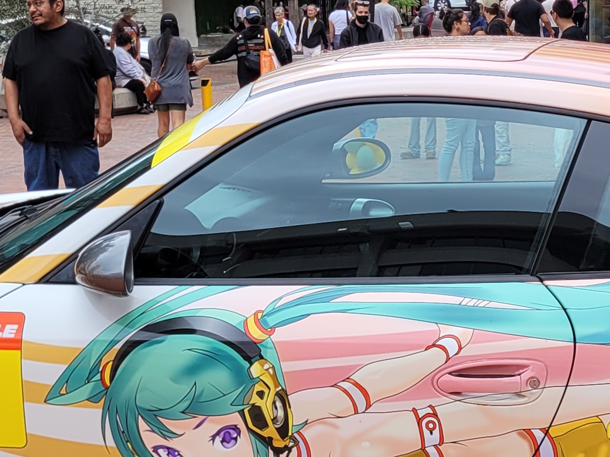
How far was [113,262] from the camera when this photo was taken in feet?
11.6

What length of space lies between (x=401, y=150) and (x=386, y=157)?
0.13 feet

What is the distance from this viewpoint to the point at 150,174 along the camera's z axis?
3.76 metres

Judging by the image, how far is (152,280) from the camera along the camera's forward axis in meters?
3.64

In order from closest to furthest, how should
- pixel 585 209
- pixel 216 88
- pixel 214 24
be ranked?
pixel 585 209 < pixel 216 88 < pixel 214 24

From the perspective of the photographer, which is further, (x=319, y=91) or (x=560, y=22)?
(x=560, y=22)

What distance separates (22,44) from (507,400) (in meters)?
6.12

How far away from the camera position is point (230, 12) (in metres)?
44.2

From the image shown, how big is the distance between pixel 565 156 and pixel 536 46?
68cm

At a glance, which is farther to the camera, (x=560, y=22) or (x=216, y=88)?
(x=216, y=88)

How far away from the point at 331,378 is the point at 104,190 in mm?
802

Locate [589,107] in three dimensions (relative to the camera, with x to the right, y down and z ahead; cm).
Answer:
(65, -28, 354)

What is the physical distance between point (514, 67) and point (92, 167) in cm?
560

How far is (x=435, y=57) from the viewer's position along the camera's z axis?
3.92 metres

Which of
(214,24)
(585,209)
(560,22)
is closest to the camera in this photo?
(585,209)

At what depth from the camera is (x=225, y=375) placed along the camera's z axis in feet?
11.5

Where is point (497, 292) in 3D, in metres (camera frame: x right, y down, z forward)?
(0.43, 0.14, 3.41)

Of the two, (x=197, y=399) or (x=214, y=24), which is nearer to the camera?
(x=197, y=399)

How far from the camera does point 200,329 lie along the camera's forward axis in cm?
352

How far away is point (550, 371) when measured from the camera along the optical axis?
329 cm

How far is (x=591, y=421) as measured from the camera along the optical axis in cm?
326

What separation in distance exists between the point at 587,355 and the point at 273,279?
0.76m

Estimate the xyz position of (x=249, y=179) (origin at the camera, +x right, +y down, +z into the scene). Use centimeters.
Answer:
(-13, -11, 373)
